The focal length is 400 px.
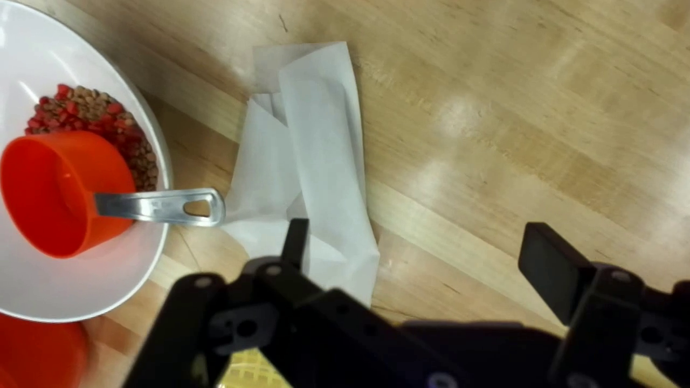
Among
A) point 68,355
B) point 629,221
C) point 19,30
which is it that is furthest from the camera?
point 68,355

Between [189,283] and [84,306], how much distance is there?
171 mm

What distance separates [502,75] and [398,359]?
0.676ft

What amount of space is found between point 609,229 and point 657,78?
9.2 centimetres

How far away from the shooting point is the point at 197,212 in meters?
0.21

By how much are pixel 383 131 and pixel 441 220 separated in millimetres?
71

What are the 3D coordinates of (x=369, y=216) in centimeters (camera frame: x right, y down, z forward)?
(1.6, 1.5, 26.7)

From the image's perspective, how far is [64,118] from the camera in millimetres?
248

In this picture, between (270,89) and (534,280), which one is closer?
(534,280)

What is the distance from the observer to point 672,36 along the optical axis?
0.717ft

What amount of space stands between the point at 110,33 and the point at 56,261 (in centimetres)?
15.1

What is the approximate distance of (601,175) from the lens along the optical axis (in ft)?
0.79

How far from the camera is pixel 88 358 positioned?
0.33 meters

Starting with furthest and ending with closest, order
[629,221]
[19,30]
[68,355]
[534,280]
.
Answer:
[68,355] → [629,221] → [19,30] → [534,280]

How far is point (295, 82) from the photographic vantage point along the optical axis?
0.23 m

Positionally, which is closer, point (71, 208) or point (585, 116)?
point (585, 116)

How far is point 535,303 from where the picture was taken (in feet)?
0.89

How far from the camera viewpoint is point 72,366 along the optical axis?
0.30 m

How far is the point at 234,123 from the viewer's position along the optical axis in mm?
259

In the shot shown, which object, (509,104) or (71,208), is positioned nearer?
(509,104)

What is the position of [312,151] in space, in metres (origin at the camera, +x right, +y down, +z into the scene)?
(-0.020, -0.026, 0.243)

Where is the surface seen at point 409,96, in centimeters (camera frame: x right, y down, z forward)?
(3.9, -6.0, 24.2)

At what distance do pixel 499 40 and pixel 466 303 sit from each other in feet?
0.57
